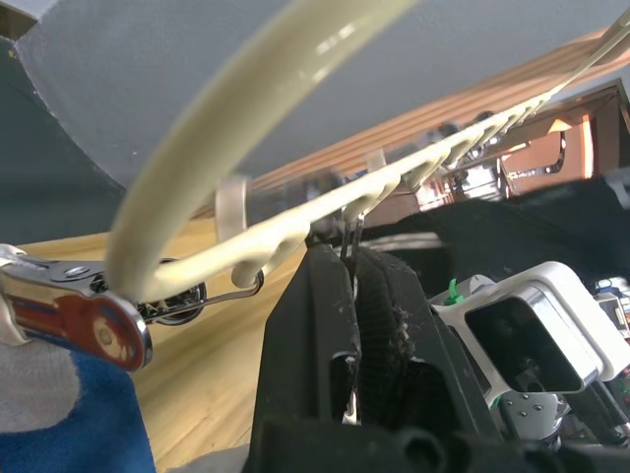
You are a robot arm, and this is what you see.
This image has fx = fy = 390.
the point at (282, 24) depth value (cm) = 6.1
the point at (410, 316) depth value (cm) = 6.9
the point at (592, 319) depth value (cm) = 15.2
the point at (262, 391) depth value (cm) = 6.2
the point at (551, 351) depth value (cm) = 14.8
the point at (290, 356) depth value (cm) = 6.5
camera range to the point at (175, 139) (cm) = 6.5
